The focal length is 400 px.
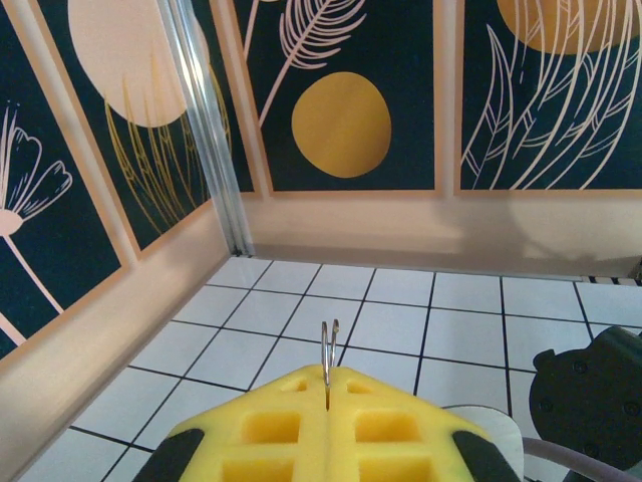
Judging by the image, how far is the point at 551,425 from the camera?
0.21 m

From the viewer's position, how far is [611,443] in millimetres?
183

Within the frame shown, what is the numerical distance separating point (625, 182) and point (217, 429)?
2.323 feet

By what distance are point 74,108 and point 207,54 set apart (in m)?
0.27

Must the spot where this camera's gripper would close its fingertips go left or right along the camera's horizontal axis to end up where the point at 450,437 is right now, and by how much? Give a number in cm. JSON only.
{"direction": "right", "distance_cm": 1.9}

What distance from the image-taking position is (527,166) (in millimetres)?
615

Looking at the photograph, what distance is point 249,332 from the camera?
1.947 feet

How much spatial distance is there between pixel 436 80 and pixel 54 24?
20.34 inches

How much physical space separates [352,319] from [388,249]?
0.23m

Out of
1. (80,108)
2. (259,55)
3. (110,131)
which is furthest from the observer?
(259,55)

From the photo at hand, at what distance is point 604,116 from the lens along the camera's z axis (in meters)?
0.55

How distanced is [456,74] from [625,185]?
11.75 inches

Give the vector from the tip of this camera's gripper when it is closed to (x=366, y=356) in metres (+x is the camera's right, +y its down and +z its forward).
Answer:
(0.061, 0.114, 0.425)

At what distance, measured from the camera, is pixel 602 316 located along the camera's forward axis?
0.52m

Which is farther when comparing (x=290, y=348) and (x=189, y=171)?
(x=189, y=171)

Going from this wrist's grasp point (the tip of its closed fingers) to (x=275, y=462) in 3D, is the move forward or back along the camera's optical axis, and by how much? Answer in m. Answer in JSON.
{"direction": "back", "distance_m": 0.035}

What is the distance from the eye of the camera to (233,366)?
0.54 m

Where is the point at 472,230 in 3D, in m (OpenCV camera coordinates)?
(0.270, -0.022, 0.694)

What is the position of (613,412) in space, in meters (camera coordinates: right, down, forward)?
(0.139, 0.080, 0.186)

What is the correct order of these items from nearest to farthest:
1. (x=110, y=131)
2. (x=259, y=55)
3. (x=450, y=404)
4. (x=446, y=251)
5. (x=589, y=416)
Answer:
(x=589, y=416)
(x=450, y=404)
(x=110, y=131)
(x=259, y=55)
(x=446, y=251)

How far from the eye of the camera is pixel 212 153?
759mm

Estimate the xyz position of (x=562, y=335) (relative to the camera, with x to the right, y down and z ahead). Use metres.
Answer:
(0.309, 0.118, 0.500)

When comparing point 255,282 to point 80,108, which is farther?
point 255,282

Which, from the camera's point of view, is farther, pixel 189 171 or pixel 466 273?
pixel 189 171

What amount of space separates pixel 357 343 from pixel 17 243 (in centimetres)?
43.2

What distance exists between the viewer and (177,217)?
27.68 inches

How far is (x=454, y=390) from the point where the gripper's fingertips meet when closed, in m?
0.41
